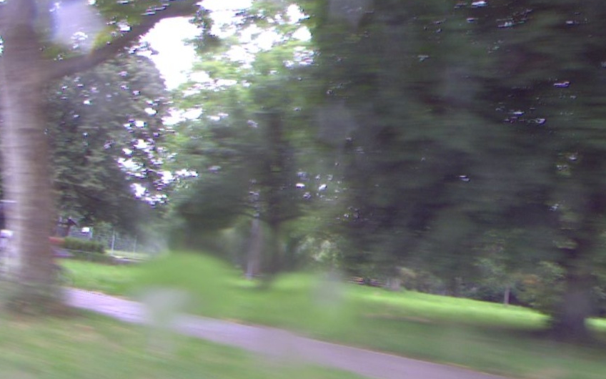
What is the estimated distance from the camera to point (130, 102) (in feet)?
122

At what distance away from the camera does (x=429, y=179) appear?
487 inches

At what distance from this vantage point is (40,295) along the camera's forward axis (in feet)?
33.2

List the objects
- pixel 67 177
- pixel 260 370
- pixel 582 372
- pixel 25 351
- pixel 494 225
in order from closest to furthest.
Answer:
pixel 260 370 < pixel 25 351 < pixel 582 372 < pixel 494 225 < pixel 67 177

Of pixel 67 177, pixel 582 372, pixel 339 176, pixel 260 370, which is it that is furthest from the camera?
pixel 67 177

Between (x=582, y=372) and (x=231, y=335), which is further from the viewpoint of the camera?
(x=231, y=335)

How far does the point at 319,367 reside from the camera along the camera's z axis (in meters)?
8.02

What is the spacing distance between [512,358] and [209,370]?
16.7 ft

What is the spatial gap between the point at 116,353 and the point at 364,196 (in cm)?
842

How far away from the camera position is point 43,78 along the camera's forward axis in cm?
1022

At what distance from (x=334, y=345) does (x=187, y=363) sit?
12.3 ft

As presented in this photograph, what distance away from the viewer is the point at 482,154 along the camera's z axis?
1209cm

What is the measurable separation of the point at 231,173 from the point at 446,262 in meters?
9.92

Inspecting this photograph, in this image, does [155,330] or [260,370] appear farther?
[155,330]

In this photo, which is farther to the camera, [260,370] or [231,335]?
[231,335]

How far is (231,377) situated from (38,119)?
4.95m

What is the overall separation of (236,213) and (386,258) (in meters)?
9.00

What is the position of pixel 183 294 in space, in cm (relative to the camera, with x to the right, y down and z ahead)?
(-258, 222, 1582)

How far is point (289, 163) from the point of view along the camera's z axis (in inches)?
909

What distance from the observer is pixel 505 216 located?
13219 mm

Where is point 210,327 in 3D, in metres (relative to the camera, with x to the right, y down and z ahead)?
(-1.51, 2.17, 11.76)

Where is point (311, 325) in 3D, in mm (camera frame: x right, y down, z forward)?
(145, 2298, 12369)

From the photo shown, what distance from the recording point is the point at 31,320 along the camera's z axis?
969 centimetres
